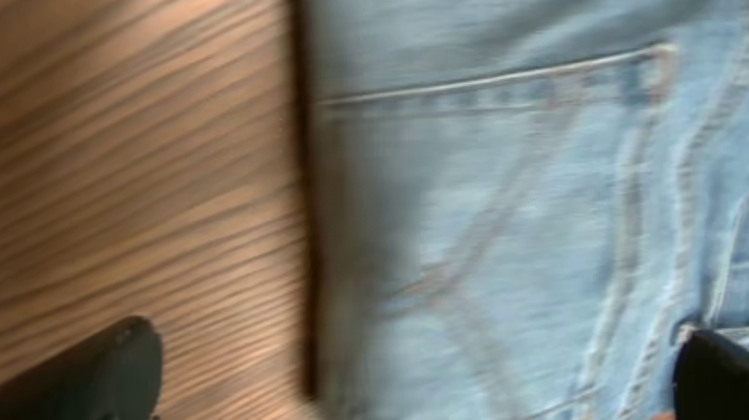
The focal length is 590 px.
Tell me the sideways offset of the jeans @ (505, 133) relative to the end effector. In cm, please.
Answer: right by 2.7
Tell me the sideways offset of the pocket @ (485, 169) relative to the end effector. In cm, please.
Answer: right by 2.1
Suppose you drive the end effector forward by 20 cm. Would you still come up short of the pocket @ (485, 169)?
Answer: No
